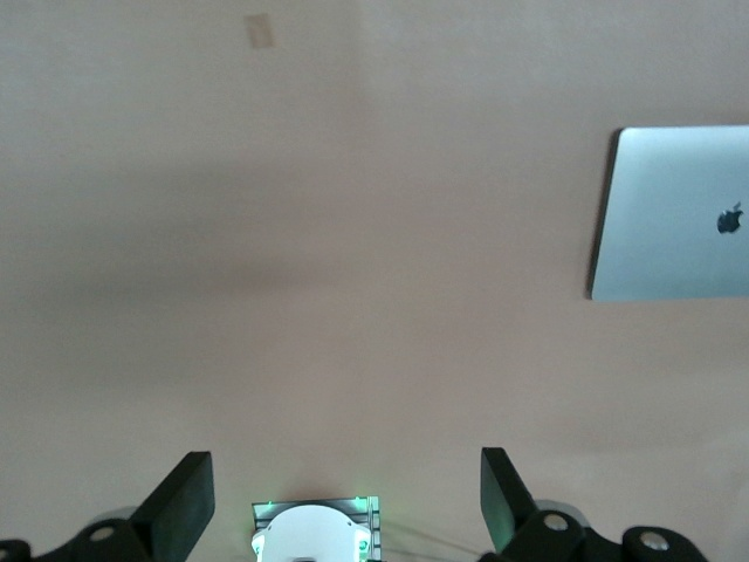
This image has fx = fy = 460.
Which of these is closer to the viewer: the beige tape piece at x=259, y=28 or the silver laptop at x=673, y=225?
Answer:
The beige tape piece
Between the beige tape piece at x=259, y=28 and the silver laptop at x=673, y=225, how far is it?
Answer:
51.7 centimetres
